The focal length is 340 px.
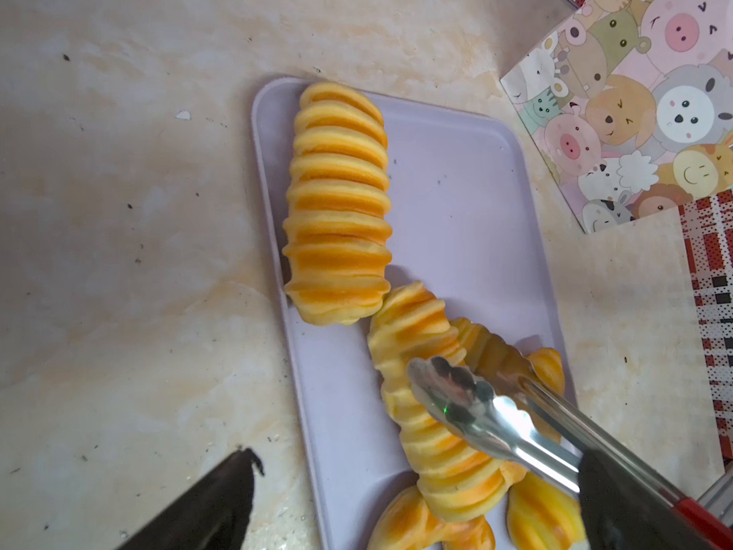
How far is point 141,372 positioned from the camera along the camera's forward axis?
0.188 meters

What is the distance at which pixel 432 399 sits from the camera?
0.184 metres

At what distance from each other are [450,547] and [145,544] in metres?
0.224

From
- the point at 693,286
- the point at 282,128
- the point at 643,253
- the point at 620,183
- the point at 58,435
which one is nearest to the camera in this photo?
the point at 58,435

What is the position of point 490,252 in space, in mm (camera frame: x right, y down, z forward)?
(121, -20, 313)

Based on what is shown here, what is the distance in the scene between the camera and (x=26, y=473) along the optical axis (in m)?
0.167

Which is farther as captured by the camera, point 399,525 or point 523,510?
point 523,510

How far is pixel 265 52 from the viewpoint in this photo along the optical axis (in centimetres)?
24.4

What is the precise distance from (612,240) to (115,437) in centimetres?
53.8

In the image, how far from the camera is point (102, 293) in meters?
0.187

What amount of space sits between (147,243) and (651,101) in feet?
1.318

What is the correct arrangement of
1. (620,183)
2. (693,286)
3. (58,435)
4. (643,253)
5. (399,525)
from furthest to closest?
(693,286), (643,253), (620,183), (399,525), (58,435)

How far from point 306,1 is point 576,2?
52.1 cm

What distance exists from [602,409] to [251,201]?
1.371ft

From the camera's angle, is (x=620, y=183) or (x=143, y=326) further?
(x=620, y=183)

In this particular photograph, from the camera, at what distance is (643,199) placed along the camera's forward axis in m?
0.329

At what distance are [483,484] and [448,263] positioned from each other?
6.21 inches

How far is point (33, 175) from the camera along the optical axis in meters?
0.184

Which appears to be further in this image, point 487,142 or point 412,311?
point 487,142

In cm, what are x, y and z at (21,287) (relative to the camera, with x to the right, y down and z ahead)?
(-15.1, 0.5, 17.6)

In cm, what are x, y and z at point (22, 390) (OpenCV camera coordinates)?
(-14.6, 4.7, 17.0)

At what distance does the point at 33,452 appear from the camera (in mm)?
168

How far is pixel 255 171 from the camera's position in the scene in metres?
0.229
